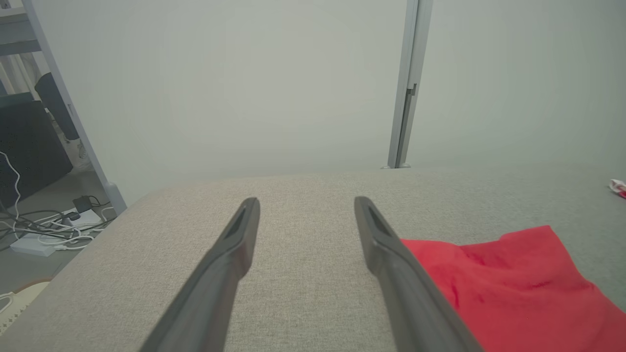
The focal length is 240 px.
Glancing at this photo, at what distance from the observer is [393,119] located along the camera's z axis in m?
0.76

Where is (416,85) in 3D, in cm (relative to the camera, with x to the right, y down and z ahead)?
(31.6, -31.0, 71.9)

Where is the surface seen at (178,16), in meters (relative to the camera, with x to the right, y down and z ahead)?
(-0.344, -0.438, 0.588)

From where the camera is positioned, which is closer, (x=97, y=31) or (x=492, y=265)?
(x=492, y=265)

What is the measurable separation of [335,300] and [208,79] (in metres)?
0.68

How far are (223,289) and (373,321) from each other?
7.96 inches

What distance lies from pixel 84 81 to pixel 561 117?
1512 millimetres

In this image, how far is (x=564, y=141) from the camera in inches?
32.59

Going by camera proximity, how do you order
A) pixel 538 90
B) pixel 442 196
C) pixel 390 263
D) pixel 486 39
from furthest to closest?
pixel 538 90, pixel 486 39, pixel 442 196, pixel 390 263

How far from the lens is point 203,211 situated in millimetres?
398

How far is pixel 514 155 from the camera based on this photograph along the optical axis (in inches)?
33.11

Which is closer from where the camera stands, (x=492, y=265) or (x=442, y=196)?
(x=492, y=265)

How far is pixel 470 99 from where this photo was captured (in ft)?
2.44

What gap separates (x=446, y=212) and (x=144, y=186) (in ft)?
2.97

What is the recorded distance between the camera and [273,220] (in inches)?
14.29

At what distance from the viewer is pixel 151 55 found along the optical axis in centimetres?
62.2

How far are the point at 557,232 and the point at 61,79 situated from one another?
3.752 ft

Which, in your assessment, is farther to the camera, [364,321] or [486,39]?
[486,39]

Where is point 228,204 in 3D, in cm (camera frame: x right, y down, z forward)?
(-14.8, 2.9, 41.5)

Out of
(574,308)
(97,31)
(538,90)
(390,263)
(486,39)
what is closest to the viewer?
(390,263)

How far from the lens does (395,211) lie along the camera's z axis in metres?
0.36

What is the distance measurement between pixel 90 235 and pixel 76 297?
98.4 cm

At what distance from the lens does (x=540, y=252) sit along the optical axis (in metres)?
0.24
